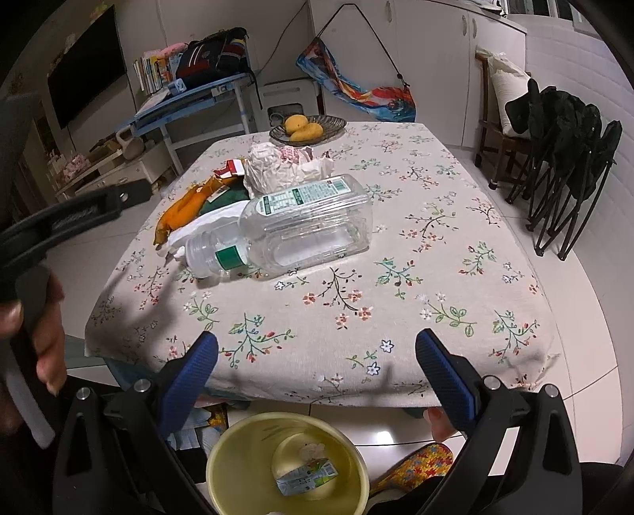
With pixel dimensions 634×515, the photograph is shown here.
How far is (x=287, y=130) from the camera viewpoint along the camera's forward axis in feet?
1.401

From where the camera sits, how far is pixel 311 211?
0.601ft

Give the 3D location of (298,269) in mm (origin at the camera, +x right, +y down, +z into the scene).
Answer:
(-16, 3, 211)

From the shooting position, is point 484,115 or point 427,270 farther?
point 484,115

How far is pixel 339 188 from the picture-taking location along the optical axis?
18.8cm

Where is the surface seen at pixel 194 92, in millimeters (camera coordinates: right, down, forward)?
(-542, -765, 771)

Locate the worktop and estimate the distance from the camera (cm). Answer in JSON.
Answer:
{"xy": [396, 222], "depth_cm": 23.5}

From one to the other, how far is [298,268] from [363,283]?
58 mm

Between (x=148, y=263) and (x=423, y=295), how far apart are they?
0.969 feet

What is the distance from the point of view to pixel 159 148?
4.109 feet

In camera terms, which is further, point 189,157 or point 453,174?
point 189,157

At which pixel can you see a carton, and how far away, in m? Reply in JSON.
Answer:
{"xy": [307, 473], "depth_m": 0.355}

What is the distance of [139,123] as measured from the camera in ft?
2.976

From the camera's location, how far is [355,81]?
0.925 metres

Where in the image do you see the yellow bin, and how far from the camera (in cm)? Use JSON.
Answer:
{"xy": [289, 462], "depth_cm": 40.2}

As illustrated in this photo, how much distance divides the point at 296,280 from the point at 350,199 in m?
0.079

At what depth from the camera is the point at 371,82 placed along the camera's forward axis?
91.8 centimetres

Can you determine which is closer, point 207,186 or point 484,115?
point 207,186

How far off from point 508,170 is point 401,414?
4.598 feet

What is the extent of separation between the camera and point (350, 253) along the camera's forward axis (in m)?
0.215
